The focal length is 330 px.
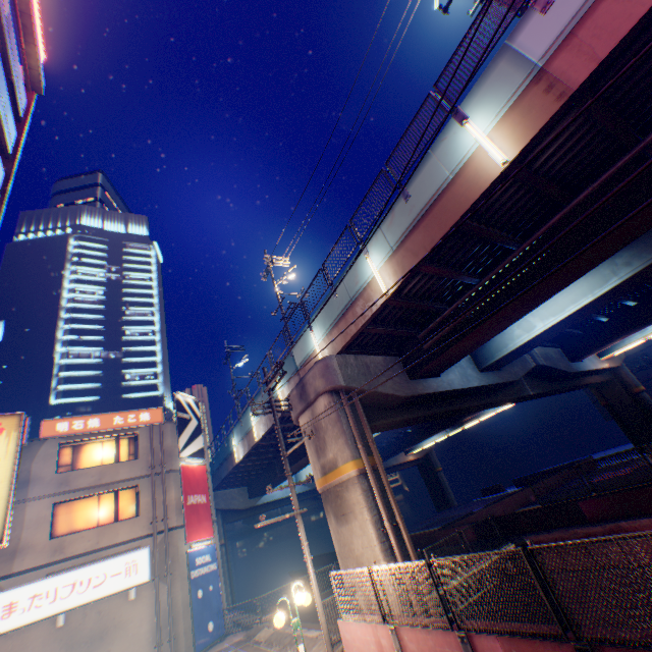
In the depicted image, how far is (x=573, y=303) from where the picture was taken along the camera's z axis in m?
14.3

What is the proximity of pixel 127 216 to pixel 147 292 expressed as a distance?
19.9 m

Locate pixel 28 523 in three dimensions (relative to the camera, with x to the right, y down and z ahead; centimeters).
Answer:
(-1408, 932, 1541)

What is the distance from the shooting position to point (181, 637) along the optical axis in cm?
1551

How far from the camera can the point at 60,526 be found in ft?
53.3

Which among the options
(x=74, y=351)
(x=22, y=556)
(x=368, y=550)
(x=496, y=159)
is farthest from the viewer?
(x=74, y=351)

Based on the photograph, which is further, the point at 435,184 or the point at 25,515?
the point at 25,515

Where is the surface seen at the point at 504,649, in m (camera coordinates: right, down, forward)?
(3.10, 5.61, 5.65)

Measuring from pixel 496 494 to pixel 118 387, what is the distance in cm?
5123

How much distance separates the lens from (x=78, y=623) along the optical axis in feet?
47.0

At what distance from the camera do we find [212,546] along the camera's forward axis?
64.4 feet

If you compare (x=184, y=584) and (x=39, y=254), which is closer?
(x=184, y=584)

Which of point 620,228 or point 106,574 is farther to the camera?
point 106,574

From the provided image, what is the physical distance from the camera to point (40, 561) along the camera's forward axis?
14.9 meters

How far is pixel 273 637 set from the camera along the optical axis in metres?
14.0

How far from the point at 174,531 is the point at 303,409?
35.1ft

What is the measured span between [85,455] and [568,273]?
24521 millimetres

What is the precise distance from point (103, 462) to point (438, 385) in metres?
18.9

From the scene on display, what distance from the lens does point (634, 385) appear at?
1127 inches

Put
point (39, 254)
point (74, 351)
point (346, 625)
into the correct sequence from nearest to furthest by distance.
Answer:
point (346, 625) → point (74, 351) → point (39, 254)

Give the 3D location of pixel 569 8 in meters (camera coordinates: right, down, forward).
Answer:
(5.10, -6.64, 6.82)

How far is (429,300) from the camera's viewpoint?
12.8m

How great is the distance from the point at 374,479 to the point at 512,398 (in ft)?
44.8
